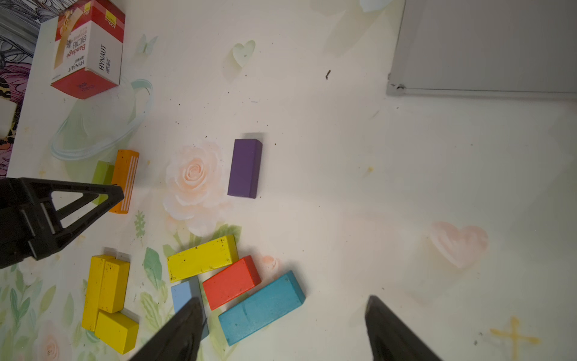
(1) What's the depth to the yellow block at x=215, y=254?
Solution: Approx. 22.3 cm.
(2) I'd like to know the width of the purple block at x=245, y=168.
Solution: Approx. 3.2 cm.
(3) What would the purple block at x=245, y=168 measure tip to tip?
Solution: Approx. 6.0 cm.
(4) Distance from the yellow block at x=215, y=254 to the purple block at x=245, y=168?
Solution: Approx. 9.4 cm.
